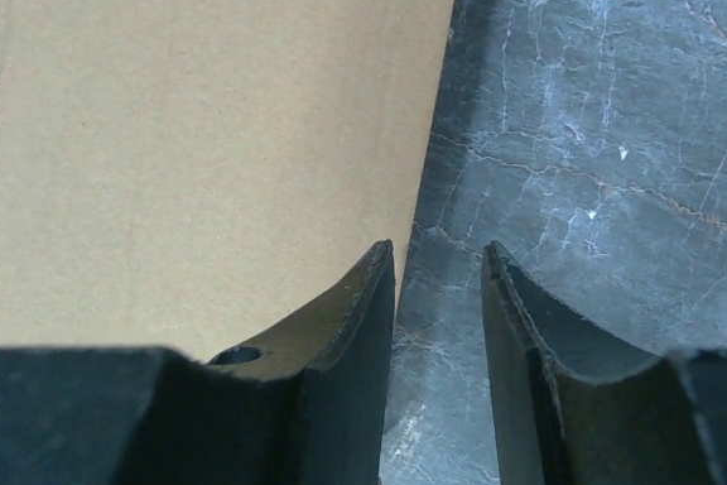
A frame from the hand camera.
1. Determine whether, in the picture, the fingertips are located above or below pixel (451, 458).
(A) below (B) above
(B)
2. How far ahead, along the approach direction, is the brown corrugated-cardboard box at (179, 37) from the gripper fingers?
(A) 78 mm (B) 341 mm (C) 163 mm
(A)
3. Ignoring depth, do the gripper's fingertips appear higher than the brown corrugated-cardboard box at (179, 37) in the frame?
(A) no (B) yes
(A)
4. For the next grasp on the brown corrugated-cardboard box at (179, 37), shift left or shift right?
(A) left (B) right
(A)
